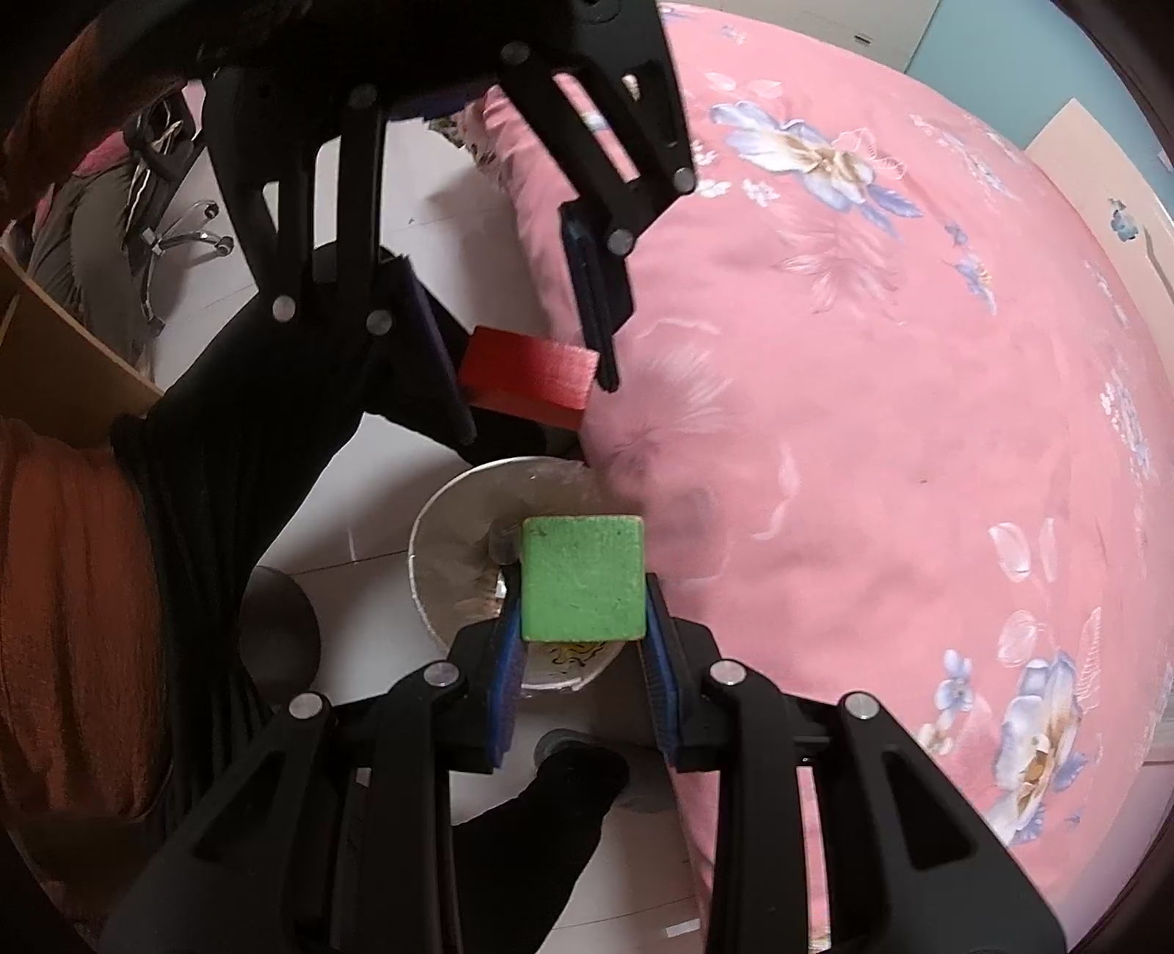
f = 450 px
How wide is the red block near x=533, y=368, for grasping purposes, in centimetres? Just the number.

2.5

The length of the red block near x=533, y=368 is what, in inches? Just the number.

1.5

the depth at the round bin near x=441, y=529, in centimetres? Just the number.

50.1

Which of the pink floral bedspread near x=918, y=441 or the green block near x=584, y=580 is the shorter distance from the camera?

green block

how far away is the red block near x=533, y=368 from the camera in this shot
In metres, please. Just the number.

0.128

